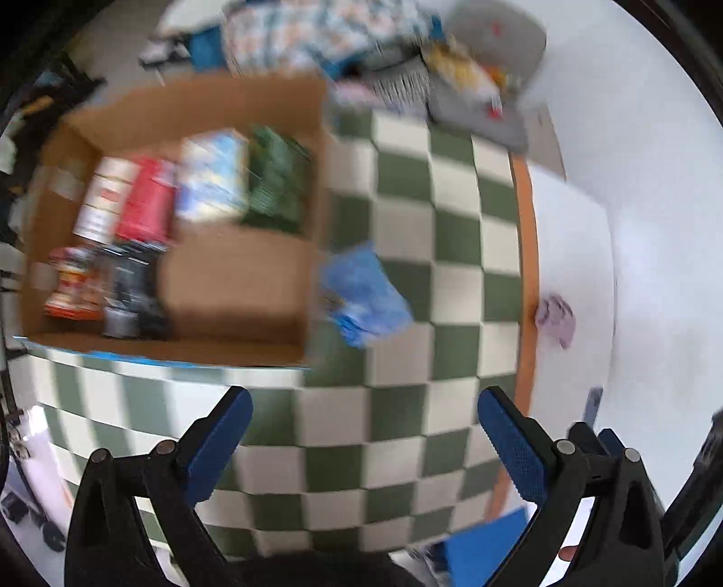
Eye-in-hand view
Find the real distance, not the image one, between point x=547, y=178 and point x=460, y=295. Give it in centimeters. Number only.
31.2
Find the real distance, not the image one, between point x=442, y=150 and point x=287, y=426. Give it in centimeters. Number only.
39.8
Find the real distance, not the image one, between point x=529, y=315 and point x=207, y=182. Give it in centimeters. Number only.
44.3
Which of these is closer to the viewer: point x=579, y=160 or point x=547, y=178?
point x=547, y=178
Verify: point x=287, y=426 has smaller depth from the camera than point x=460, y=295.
yes
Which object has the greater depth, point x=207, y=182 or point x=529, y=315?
point x=529, y=315
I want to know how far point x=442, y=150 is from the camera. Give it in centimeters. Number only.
32.4
